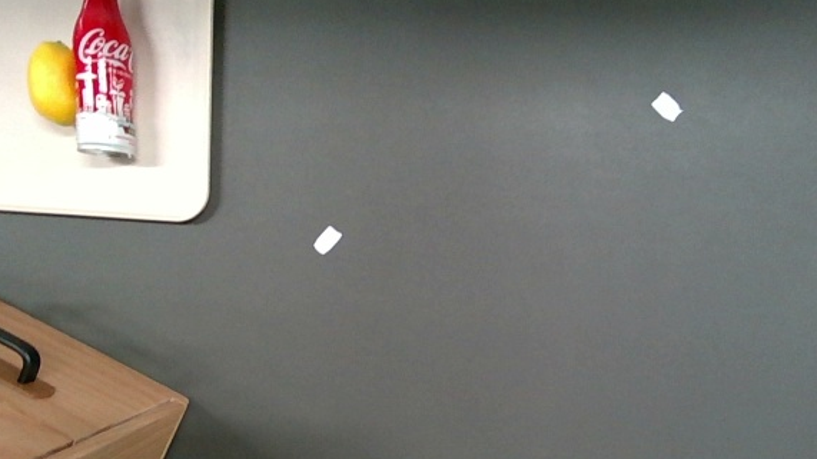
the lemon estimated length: 3.0 inches
